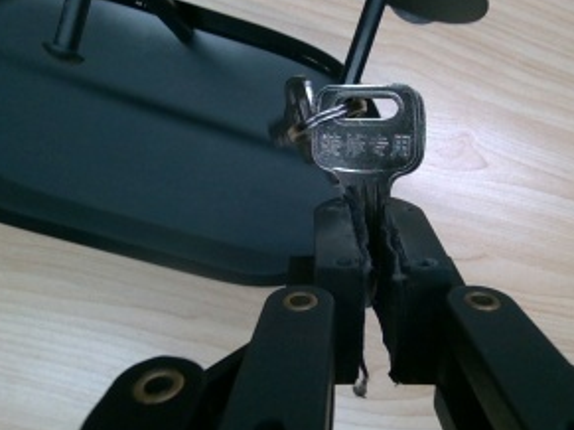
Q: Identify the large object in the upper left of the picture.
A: It is a dark, flat, tray-like object with a raised rim.
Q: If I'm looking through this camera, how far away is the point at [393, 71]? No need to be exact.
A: The point at [393, 71] sits 0.28 m from the camera.
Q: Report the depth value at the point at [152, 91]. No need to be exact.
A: The distance between the lens and the point at [152, 91] is 0.29 m.
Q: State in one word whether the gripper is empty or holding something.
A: Holding
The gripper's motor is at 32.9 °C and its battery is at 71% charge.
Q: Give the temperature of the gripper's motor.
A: 32.9 °C
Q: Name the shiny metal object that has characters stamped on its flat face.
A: A silver key
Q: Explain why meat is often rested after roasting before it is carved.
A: Resting lets the juices settle back through the meat, so less is lost when it is cut.
